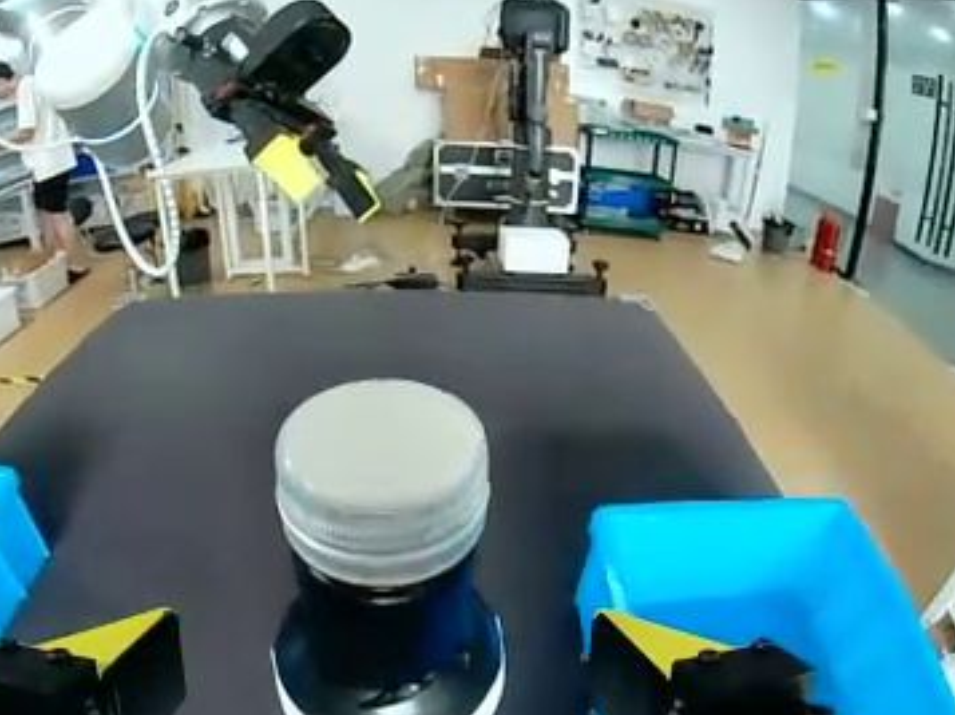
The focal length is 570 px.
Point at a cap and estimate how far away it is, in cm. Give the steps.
Location: (378, 459)
Edge pixels: (279, 483), (488, 483)
Apparent size = 488 - 279 = 209 px
Physical size ≈ 3.6 cm
Depth = focal length · physical size / apparent size = 570 · 3.6 / 209 = 9.8 cm
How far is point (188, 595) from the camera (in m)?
0.307
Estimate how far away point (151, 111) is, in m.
0.410
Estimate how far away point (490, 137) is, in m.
3.595
